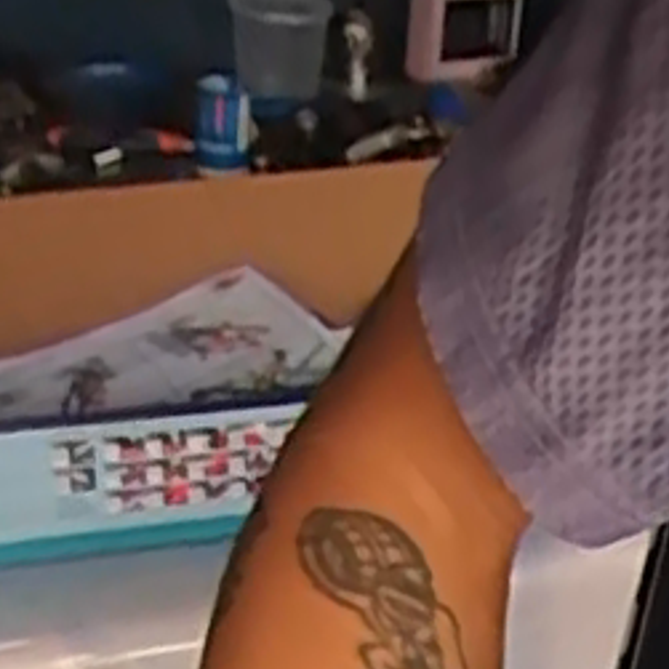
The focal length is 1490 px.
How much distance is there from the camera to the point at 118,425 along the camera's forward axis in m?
1.10

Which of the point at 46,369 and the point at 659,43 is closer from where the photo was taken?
the point at 659,43

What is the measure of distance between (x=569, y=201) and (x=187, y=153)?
118.3 cm

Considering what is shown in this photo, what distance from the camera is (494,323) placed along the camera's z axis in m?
0.33

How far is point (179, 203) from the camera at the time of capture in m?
1.34

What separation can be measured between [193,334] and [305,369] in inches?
4.87

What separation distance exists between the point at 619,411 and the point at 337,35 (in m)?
1.56

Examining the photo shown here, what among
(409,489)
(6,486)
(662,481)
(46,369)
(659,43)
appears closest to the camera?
(659,43)

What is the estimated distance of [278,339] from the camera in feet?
4.25

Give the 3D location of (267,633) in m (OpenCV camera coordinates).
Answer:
(-0.015, 0.068, 0.341)

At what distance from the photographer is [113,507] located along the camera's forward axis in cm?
113.3

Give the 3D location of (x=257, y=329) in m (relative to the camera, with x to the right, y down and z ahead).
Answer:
(-0.068, -0.005, 1.316)

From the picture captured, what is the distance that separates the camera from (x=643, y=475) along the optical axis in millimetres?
319

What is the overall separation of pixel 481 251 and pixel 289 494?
0.08 meters

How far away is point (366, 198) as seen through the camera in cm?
141.6

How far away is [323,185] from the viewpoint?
1.38 metres

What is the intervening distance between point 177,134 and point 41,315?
244mm

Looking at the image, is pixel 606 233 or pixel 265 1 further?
pixel 265 1

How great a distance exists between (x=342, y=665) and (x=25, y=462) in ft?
2.58

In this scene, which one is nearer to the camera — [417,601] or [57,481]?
[417,601]

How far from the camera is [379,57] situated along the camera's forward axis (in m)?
1.93

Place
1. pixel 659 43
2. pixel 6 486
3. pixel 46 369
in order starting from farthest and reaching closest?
pixel 46 369, pixel 6 486, pixel 659 43

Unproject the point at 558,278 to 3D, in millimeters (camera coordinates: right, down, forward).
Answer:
(48, -12, 315)
